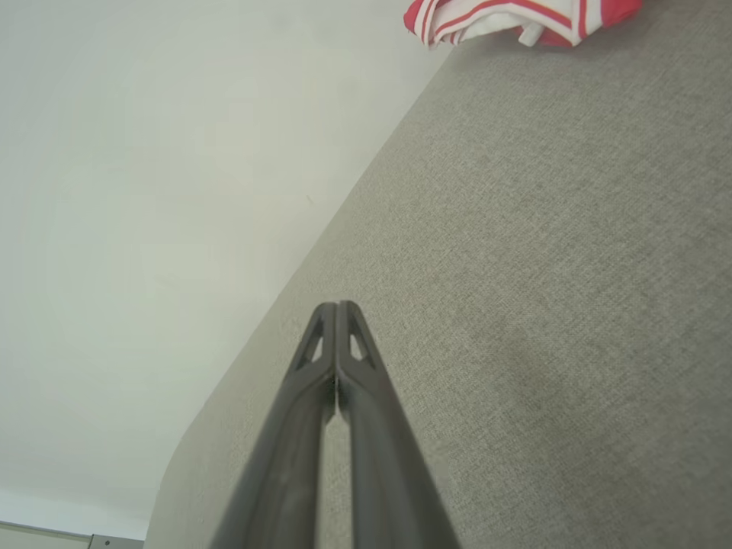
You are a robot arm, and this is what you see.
Judging by eye, the surface at (610, 349) is 13.9 cm from the camera.
In this photo, of the surface at (388, 283) and the surface at (707, 348), the one closer to the camera is the surface at (707, 348).
From the lens, the surface at (698, 354) is about 11.8 cm away.
The actual distance between the surface at (698, 354) and the surface at (707, 348) is close to 0.3 cm.
In this image, the depth of the surface at (439, 266) is roughly 24.6 cm.
Given the surface at (684, 247) and the surface at (614, 86), the farther one from the lens is the surface at (614, 86).
The 3D distance between the surface at (614, 86) and the surface at (388, 283) comes to 17.3 cm.
The real-world distance between the surface at (439, 266) and the surface at (610, 349) is approximately 12.0 cm.
